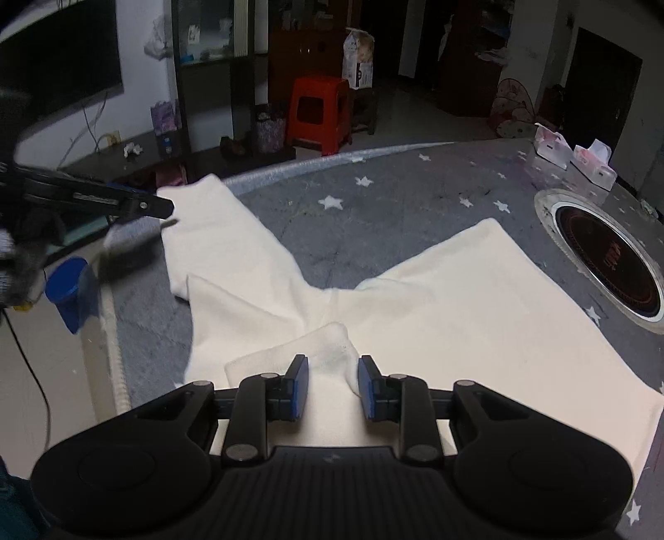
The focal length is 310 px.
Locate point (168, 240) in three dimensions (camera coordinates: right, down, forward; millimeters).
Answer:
(-149, -43, 250)

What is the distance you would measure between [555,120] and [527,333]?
14.693 ft

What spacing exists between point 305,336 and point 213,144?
75.05 inches

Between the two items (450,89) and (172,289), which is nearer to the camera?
(172,289)

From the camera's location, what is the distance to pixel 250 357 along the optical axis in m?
0.165

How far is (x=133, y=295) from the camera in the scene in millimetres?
212

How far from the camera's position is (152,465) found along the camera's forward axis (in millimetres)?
44

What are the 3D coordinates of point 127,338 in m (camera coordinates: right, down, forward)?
(-0.148, 0.037, 0.186)

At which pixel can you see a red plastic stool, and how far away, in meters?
(319,112), 1.689 meters

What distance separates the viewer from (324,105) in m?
1.630

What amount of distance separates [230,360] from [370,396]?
0.096m

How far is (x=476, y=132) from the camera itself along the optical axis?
2.716 m

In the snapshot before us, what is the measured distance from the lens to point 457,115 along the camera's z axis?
10.229 feet

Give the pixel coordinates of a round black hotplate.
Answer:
(606, 257)

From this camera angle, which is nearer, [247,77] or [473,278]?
[473,278]

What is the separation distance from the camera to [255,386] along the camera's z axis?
0.301 feet

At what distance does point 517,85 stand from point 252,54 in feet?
11.133

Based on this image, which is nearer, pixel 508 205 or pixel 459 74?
pixel 508 205

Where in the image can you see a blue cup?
(68, 286)

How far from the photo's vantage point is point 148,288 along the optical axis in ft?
0.714
